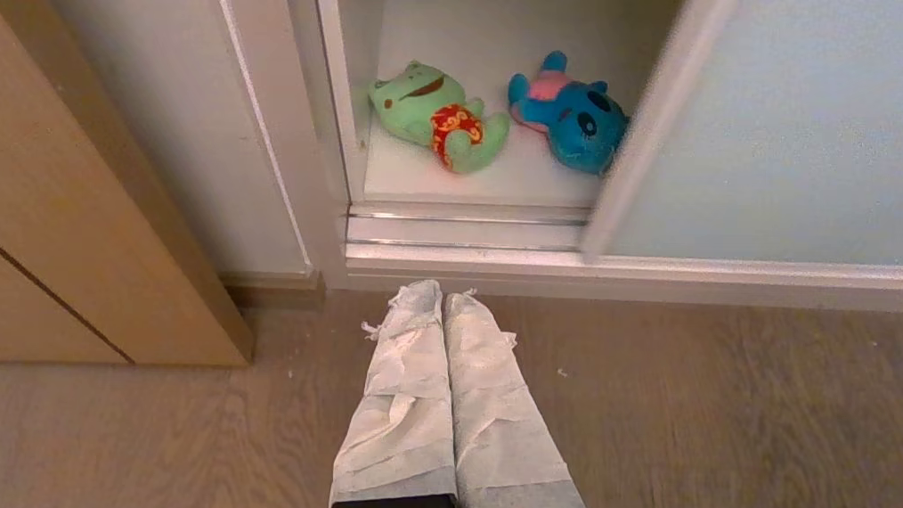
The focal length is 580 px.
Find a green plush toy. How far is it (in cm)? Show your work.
Position in the image: (430, 118)
Endpoints: (382, 80), (496, 153)
Apparent size = √((496 − 382)² + (153 − 80)²) = 135 px
True size ≈ 18.0 cm
Depth = focal length × true size ÷ apparent size = 580 × 18.0 ÷ 135 = 77.3 cm
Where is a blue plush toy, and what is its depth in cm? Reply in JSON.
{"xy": [561, 105], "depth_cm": 73.6}
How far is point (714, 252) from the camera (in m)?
0.718
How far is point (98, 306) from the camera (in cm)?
61.2
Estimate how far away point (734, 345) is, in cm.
75.8
